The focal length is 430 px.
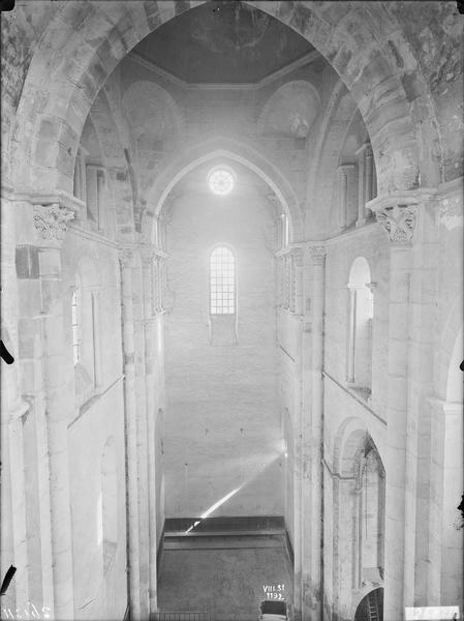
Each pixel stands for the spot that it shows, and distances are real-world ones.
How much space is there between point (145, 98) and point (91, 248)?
457 cm

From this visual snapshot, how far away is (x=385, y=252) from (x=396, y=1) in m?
3.98

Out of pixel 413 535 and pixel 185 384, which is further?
pixel 185 384

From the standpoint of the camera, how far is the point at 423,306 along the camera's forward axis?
19.2 ft

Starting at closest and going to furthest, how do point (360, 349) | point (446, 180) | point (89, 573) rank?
1. point (446, 180)
2. point (89, 573)
3. point (360, 349)

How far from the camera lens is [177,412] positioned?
62.0 ft

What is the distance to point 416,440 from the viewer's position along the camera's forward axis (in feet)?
19.6

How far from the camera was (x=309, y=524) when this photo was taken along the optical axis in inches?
495

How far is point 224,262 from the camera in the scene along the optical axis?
744 inches

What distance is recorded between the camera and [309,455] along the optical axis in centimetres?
1259

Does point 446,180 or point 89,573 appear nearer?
point 446,180

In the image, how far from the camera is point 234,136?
12.1 meters

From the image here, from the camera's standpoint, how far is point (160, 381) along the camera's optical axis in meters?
16.7

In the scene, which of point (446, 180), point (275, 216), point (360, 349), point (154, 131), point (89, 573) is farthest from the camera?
point (275, 216)

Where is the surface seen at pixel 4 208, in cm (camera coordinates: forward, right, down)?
(522, -273, -122)

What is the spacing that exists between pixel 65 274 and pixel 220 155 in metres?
6.84

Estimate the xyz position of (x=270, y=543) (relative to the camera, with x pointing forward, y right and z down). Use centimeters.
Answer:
(1761, 155, 944)

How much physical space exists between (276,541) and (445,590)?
13.4 m

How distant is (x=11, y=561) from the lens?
5438 mm

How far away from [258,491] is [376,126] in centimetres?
1672

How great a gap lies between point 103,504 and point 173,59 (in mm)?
11174

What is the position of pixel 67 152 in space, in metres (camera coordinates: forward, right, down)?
(5.91, -2.23, -2.14)

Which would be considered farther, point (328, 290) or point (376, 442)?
point (328, 290)
